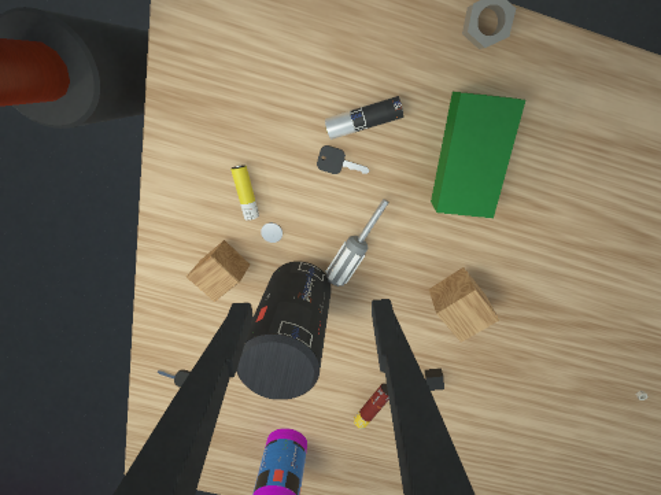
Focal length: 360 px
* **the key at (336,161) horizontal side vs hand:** right
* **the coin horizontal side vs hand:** left
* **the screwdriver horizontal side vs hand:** right
